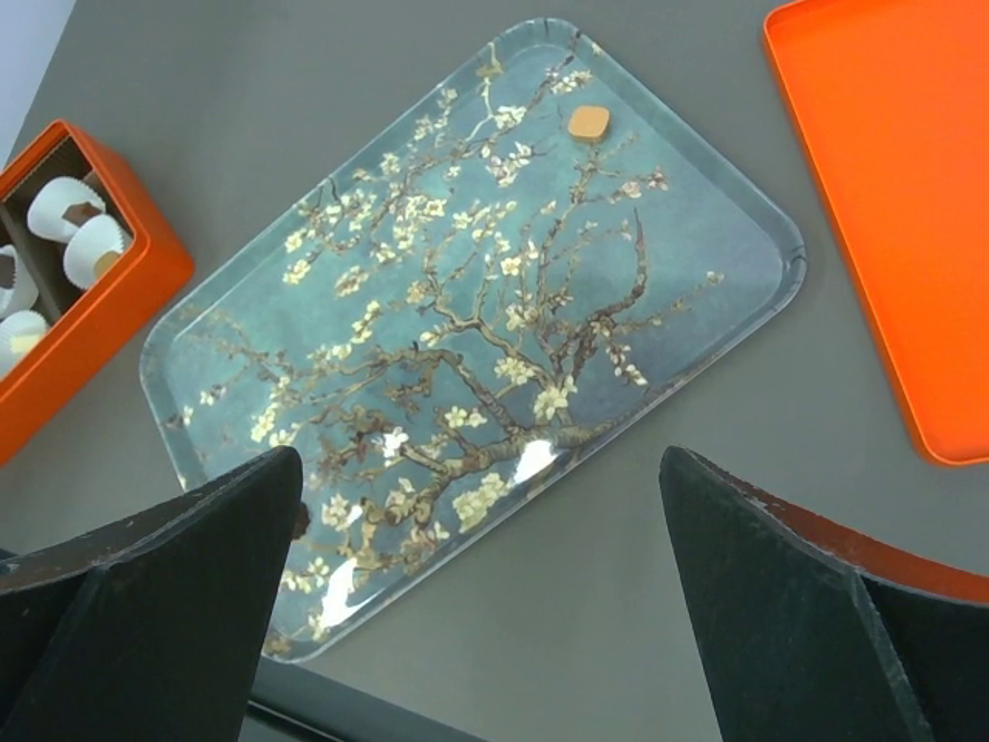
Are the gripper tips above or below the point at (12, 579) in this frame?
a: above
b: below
a
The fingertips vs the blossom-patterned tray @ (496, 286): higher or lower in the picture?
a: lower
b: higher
a
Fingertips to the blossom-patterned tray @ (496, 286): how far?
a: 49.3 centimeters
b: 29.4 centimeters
b
